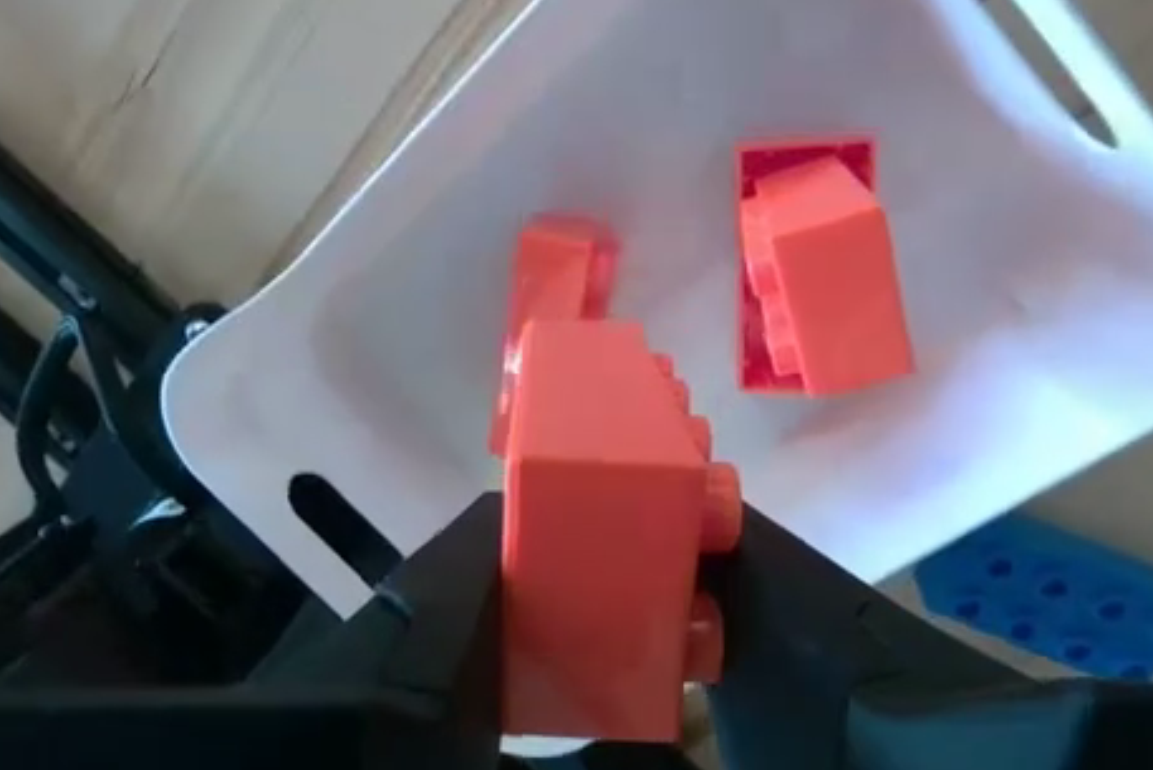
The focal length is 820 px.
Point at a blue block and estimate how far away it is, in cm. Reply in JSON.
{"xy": [1023, 581], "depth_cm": 22.6}
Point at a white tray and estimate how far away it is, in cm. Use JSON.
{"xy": [710, 39], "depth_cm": 20.9}
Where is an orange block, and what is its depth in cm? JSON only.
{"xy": [619, 498], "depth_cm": 8.0}
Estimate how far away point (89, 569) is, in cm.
18.2
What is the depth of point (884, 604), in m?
0.074
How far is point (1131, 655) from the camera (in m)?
0.227
